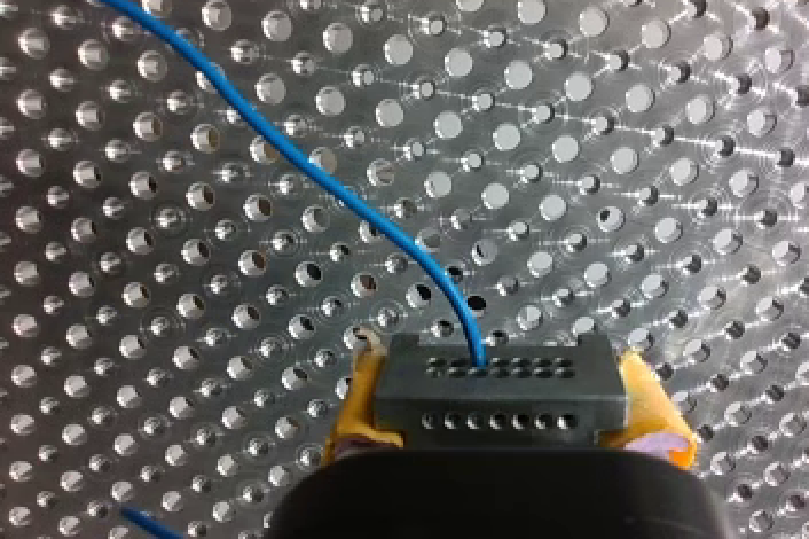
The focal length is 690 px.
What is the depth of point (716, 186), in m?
0.23
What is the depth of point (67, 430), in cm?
26.4
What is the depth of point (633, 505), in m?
0.07
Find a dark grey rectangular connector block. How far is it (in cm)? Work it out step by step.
Position in the image: (544, 397)
Edges: (376, 391), (624, 391)
Apparent size = 624 − 376 = 248 px
Physical size ≈ 4.0 cm
Depth = focal length × physical size ÷ apparent size = 690 × 4.0 ÷ 248 = 11.1 cm
